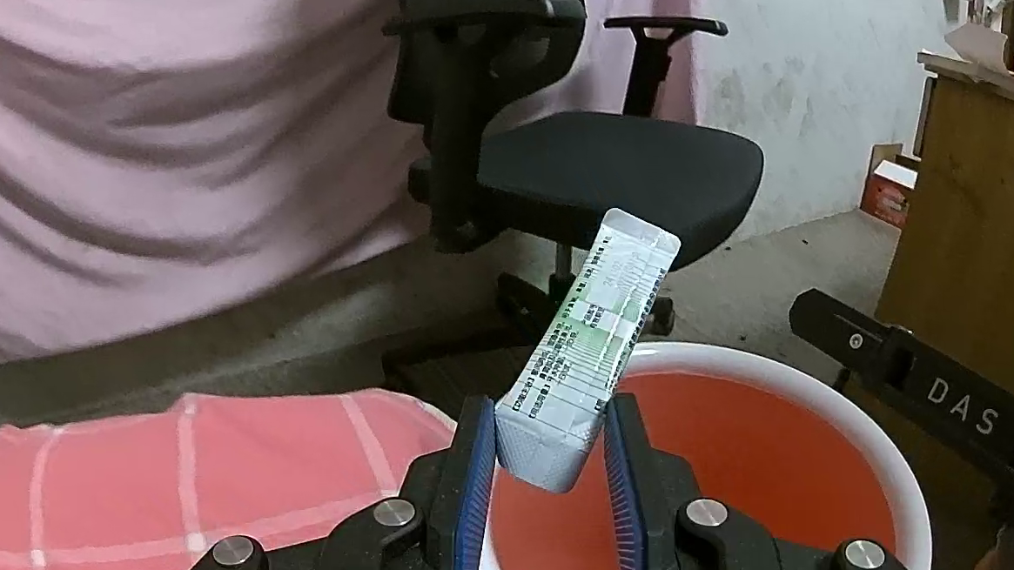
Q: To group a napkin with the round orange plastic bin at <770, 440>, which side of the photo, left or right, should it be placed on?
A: right
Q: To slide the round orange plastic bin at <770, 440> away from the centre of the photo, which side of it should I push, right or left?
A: left
